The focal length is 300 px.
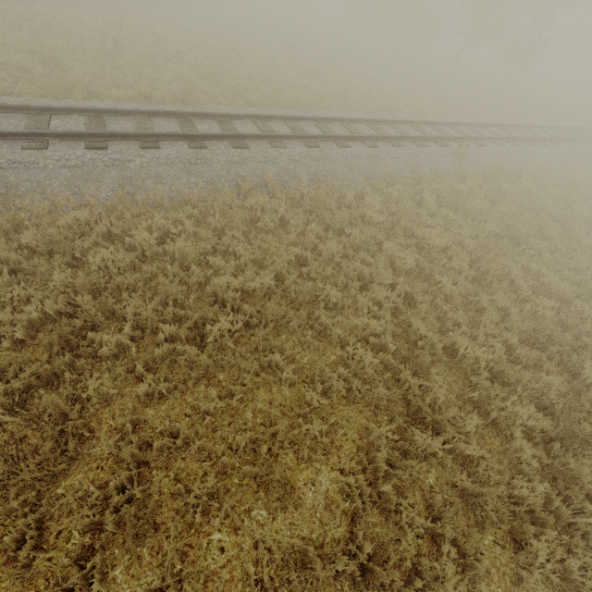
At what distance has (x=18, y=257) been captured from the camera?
527 centimetres

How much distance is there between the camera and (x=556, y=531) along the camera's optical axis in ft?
12.6

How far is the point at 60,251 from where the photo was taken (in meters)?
5.66

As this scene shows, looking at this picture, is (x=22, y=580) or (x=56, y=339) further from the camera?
(x=56, y=339)

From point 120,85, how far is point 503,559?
16.2 meters

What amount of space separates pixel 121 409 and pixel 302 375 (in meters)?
2.76

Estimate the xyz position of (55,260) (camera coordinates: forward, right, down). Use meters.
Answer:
(5.19, -4.21, -0.62)

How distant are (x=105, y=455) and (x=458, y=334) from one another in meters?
6.08

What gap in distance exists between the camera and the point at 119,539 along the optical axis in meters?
3.38

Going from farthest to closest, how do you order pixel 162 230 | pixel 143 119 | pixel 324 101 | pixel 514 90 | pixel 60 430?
1. pixel 514 90
2. pixel 324 101
3. pixel 143 119
4. pixel 162 230
5. pixel 60 430

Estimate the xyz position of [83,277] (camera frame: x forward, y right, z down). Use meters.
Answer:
(5.25, -3.76, -0.32)

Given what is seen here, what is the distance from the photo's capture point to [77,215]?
19.2 ft

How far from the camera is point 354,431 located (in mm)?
4648

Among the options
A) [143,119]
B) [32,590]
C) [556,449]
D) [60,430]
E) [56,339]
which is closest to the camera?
[32,590]

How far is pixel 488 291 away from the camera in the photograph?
693 cm

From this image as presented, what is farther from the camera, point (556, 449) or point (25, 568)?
point (556, 449)

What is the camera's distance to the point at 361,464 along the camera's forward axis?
4293 millimetres

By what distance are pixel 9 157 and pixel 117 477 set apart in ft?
24.1

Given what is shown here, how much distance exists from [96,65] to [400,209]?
13.3 m

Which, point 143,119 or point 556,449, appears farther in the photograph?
point 143,119

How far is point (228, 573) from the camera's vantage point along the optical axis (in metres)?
3.35

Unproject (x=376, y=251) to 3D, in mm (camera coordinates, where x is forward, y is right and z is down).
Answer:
(7812, 2112, -1184)
